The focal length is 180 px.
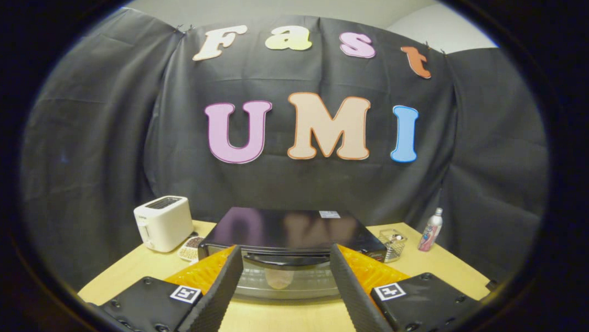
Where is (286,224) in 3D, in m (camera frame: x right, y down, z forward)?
(-0.017, 0.143, 0.371)

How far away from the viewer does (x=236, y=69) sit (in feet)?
2.256

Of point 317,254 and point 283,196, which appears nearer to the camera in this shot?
point 317,254

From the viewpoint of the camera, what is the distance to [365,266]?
0.095 metres

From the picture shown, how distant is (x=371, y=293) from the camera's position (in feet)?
0.202

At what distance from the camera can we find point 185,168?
2.342ft

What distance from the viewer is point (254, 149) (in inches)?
28.26

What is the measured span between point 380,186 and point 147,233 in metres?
0.929

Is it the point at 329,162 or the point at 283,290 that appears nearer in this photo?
the point at 283,290

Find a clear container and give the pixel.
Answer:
[392,244]

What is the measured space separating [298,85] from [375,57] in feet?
1.539

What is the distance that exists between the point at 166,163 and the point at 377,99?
1.040 meters

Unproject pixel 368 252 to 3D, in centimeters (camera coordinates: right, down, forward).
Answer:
(12.7, 16.4, 25.2)

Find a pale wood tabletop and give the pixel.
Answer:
(285,330)

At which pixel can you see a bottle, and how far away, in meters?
(430, 230), 0.459 meters

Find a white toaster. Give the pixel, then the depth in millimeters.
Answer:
(164,222), 404 millimeters

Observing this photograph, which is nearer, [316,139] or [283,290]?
[283,290]

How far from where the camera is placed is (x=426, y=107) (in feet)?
2.362

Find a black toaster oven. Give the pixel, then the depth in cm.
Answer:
(290, 236), 30.8 cm

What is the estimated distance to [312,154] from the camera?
0.725 metres

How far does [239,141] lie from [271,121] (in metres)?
0.161

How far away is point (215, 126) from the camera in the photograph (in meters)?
0.705
